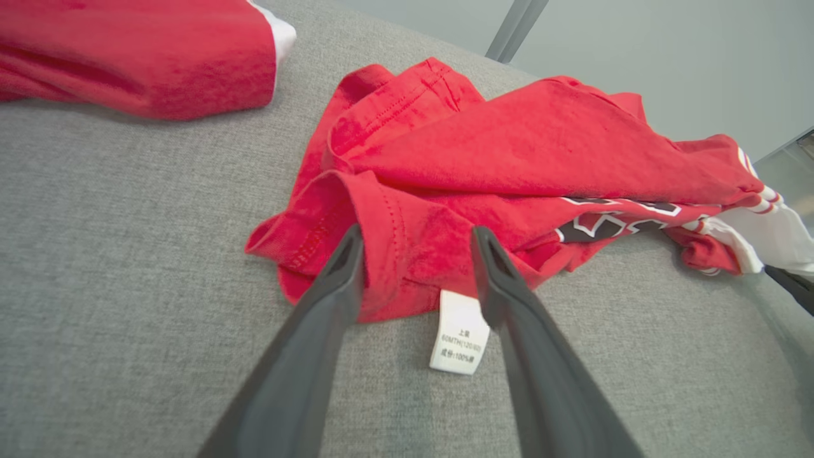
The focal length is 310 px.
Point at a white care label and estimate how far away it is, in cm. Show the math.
Pixel: (461, 340)
Opposite edges: (455, 373), (467, 296)
Apparent size = sqrt((467 - 455)**2 + (373 - 296)**2) = 78 px
Physical size ~ 3.1 cm
Distance from the camera = focal length * physical size / apparent size = 310 * 3.1 / 78 = 12.3 cm
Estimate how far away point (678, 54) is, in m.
0.63
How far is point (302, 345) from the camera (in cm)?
6.6
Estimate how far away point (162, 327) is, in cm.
10.0
